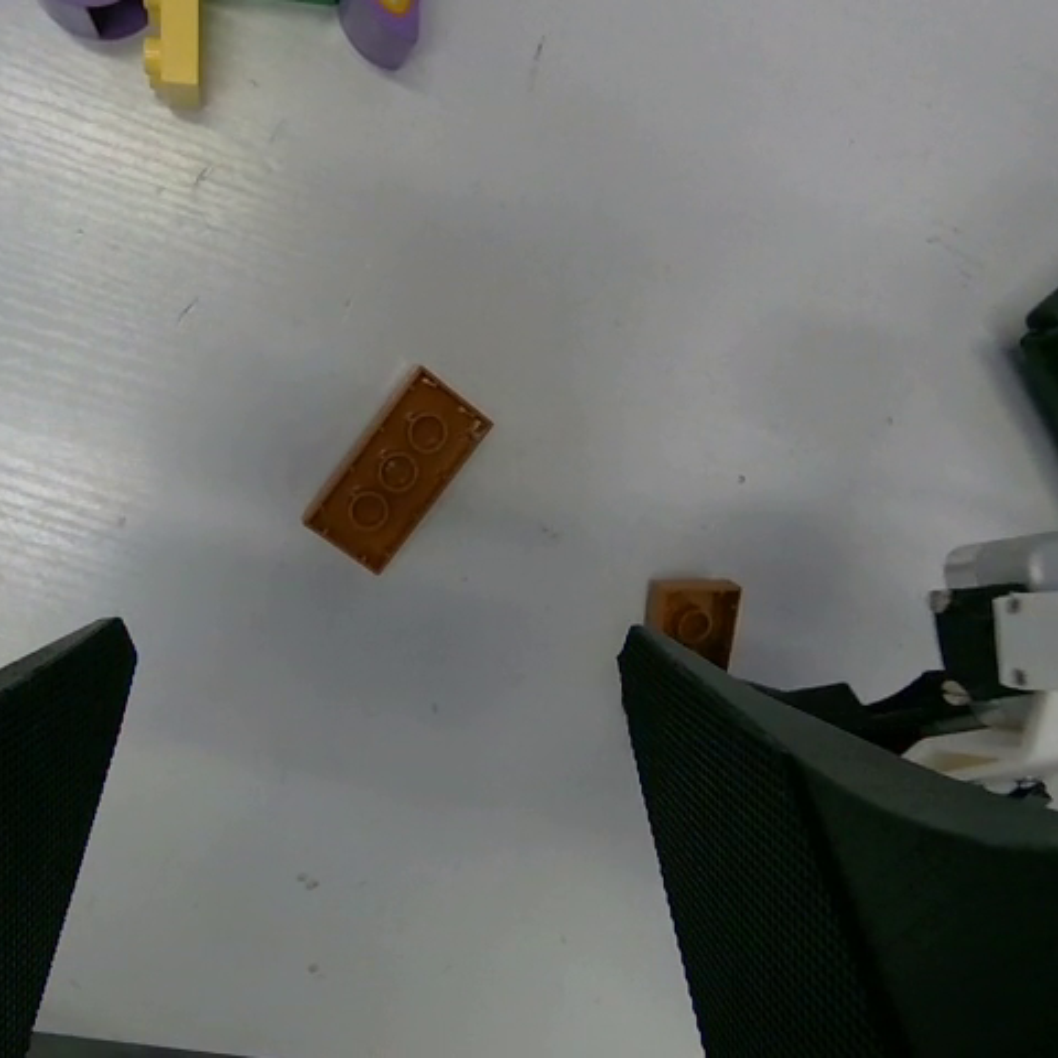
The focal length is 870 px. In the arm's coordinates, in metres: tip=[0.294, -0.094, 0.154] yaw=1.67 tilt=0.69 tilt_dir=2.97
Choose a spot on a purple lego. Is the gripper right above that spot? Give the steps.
Purple lego: at (382, 45)
Where the gripper would land: (299, 492)
Offset right in the picture ≈ 0.023 m
Offset up in the picture ≈ 0.133 m
Picture right, in the arm's axes = (cos(yaw), sin(yaw)) = (cos(1.67), sin(1.67)) = (-0.099, 0.995)
Picture up, in the arm's axes = (-sin(yaw), cos(yaw)) = (-0.995, -0.099)
Move = offset right · picture right + offset up · picture up = 0.023 · (-0.099, 0.995) + 0.133 · (-0.995, -0.099) = (-0.135, 0.010) m
New position = tip + move = (0.294, -0.094) + (-0.135, 0.010) = (0.159, -0.084) m
Distance to move = √((-0.135)² + 0.010²) = 0.135 m
Lined up (within 0.02 m)? 0.135 ≥ 0.02, so no
